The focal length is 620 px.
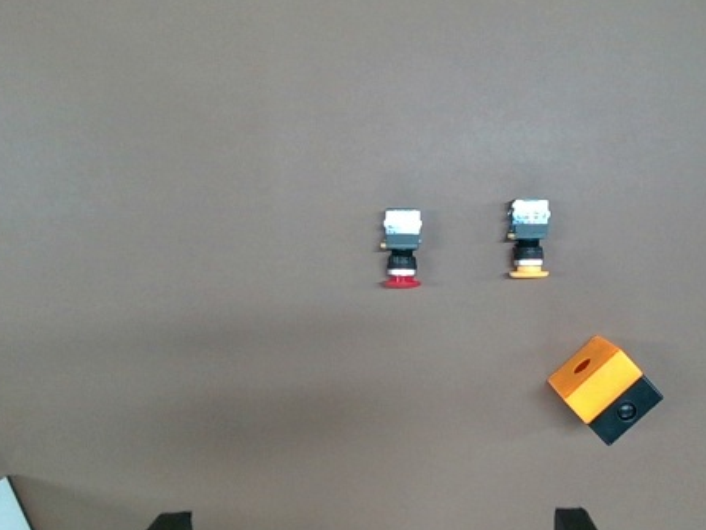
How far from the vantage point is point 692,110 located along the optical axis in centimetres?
59.2

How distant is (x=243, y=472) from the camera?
66.3 centimetres

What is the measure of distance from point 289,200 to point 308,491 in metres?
0.31

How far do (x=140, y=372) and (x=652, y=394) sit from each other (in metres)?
0.52

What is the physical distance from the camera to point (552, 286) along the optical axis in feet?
2.03

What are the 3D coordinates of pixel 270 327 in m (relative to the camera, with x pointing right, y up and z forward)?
(-0.085, -0.066, 0.648)

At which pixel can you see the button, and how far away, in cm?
(403, 251), 61.5 cm

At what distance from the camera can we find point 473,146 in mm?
615

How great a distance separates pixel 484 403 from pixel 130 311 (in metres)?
0.38

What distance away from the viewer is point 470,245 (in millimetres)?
623

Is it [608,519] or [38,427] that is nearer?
[608,519]

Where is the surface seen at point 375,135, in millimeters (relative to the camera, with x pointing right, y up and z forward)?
(23, 129, 623)

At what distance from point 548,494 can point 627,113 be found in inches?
16.08

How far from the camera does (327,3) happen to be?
61.6 cm

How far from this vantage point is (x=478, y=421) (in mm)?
637

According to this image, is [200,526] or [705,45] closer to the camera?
[705,45]

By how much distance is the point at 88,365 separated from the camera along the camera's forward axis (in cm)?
66.7

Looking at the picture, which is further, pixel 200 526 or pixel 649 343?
pixel 200 526
